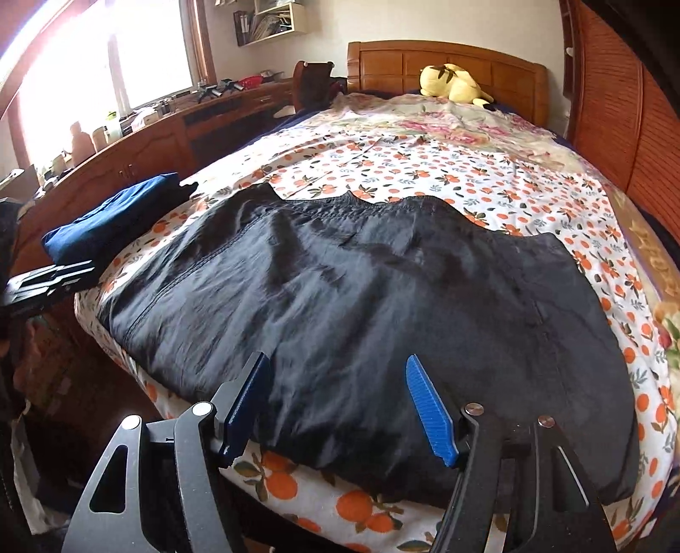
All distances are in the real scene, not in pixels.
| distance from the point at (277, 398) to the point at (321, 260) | 13 centimetres. |
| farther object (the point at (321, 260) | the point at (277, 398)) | The point at (321, 260). |
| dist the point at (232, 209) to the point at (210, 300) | 18 centimetres. |
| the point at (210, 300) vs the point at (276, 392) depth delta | 7 centimetres. |
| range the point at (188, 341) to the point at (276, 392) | 9 centimetres. |
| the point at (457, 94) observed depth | 113 centimetres. |
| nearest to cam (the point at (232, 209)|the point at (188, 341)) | The point at (188, 341). |
